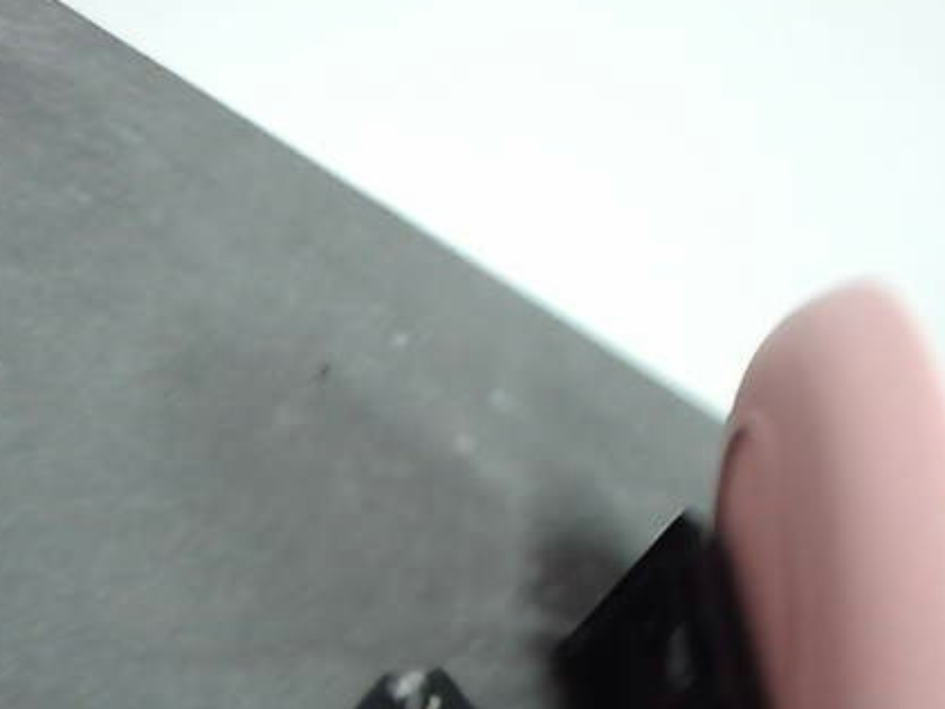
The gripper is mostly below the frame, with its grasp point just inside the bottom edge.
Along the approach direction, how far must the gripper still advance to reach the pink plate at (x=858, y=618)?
About 3.7 inches, forward only.
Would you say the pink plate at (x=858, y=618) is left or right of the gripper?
Looks like right.
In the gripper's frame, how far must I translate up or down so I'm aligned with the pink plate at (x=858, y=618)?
The gripper should go 1.6 inches down.
